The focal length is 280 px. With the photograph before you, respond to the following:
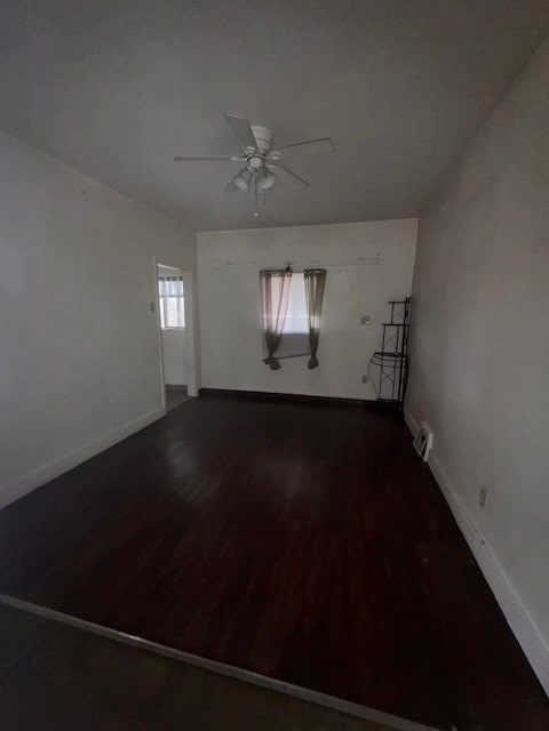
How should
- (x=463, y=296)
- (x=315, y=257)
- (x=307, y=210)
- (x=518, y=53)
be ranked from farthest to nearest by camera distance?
(x=315, y=257)
(x=307, y=210)
(x=463, y=296)
(x=518, y=53)

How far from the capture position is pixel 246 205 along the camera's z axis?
10.6ft

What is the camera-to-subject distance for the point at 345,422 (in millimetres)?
3646

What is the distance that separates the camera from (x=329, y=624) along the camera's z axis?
125cm

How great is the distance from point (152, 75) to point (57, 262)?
157 centimetres

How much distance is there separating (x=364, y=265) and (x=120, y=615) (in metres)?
4.16

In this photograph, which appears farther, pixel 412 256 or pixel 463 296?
pixel 412 256

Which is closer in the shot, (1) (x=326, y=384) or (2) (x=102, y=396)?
(2) (x=102, y=396)

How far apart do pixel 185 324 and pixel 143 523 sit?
10.1ft

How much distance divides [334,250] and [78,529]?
13.3 feet

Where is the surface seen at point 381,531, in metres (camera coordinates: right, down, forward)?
(0.68, 1.06, 1.79)

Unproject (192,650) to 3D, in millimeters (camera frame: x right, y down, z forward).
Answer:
(-336, 1172, 1151)

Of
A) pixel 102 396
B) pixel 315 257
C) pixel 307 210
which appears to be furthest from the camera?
pixel 315 257

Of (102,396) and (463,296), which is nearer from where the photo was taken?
(463,296)

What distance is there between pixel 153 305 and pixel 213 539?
2760 millimetres

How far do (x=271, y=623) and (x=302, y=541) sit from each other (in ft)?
1.62

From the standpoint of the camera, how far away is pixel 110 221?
280cm

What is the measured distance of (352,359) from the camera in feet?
13.7

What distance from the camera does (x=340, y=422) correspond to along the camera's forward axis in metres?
3.64

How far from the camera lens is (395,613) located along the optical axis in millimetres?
1293

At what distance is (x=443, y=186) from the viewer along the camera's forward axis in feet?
8.76

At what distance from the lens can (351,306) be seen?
4.05 m

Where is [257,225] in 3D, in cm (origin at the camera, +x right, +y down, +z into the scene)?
(-24, -201, 402)
